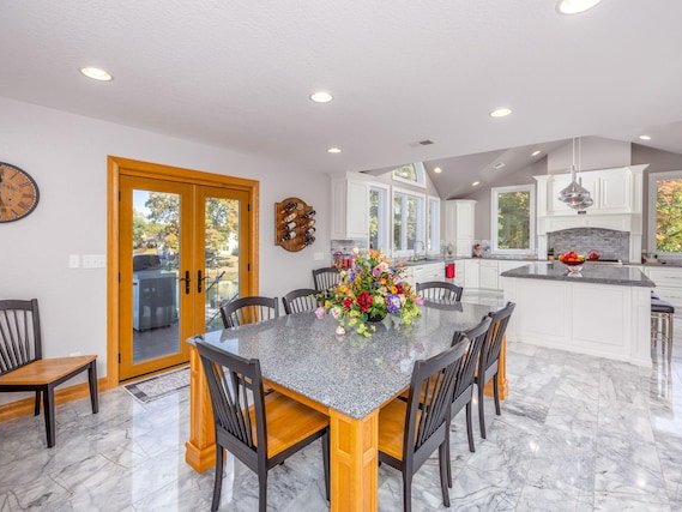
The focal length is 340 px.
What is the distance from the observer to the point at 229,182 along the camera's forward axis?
154 inches

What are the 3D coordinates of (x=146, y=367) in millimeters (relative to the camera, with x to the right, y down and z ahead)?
(-1876, 1081, 3405)

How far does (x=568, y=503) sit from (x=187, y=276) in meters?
3.50

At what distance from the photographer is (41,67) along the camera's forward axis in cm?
209

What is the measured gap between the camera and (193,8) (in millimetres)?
1514

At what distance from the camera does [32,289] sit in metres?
2.74

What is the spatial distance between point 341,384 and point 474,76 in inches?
76.0

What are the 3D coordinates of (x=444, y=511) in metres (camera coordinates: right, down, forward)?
(0.50, 1.24, 1.65)

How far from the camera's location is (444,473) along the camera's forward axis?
1.69m

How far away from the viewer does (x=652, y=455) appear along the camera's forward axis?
2017 millimetres

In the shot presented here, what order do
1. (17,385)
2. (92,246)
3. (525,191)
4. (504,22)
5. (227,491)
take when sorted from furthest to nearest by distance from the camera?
(525,191), (92,246), (17,385), (227,491), (504,22)

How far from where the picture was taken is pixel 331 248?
5259mm

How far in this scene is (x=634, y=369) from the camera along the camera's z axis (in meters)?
3.29

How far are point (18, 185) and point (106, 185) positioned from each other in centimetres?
55

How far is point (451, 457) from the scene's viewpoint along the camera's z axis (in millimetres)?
2077

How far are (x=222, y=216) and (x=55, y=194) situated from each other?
1.45 meters

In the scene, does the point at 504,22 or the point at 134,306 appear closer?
the point at 504,22

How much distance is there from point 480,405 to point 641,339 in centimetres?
243

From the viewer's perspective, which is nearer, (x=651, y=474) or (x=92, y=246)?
(x=651, y=474)

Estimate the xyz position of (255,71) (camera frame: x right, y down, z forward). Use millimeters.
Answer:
(-501, -1096, 2060)

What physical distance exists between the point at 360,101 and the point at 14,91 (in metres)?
2.39

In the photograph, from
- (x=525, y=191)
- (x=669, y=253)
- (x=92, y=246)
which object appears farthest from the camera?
(x=525, y=191)

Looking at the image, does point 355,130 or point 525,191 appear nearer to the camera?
point 355,130
